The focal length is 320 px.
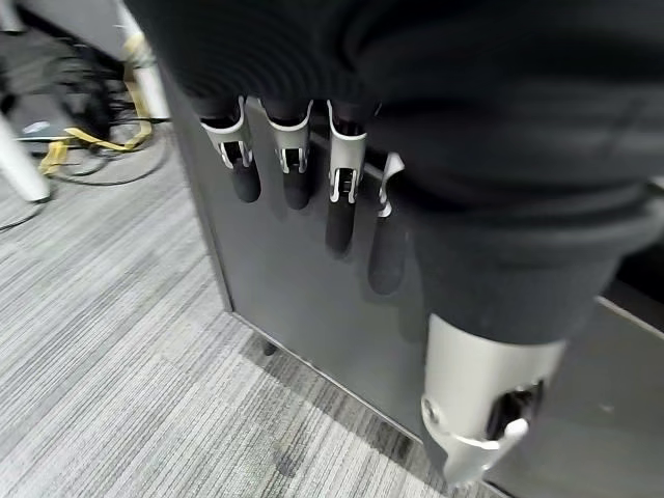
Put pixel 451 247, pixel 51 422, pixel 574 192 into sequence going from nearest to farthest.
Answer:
pixel 574 192
pixel 451 247
pixel 51 422

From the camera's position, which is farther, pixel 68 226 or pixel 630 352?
pixel 68 226

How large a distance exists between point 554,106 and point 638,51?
0.035 ft

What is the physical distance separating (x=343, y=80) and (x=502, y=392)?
0.305 feet

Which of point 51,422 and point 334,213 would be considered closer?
point 334,213

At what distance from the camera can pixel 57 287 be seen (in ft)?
2.117

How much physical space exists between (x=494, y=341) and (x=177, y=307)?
687mm

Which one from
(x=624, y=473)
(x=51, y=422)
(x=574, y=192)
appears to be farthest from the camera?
(x=51, y=422)

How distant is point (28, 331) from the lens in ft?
1.943

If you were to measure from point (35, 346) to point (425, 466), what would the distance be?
739mm

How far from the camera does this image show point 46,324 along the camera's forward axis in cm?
60.4

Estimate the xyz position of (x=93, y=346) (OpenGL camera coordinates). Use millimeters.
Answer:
(-452, -143, -598)

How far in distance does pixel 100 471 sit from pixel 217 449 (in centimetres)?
17.6

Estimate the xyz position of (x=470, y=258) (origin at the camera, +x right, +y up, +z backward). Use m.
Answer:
(0.035, 0.003, -0.086)

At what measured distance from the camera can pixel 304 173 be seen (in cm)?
16.0

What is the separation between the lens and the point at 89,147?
83.6 centimetres

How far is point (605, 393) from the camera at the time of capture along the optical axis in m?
0.194

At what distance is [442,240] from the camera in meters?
0.084

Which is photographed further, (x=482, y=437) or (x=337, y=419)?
(x=337, y=419)

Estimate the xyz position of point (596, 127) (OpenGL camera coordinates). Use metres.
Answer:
(0.040, 0.022, -0.050)

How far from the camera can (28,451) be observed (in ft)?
1.648

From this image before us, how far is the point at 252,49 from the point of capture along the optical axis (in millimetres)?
63
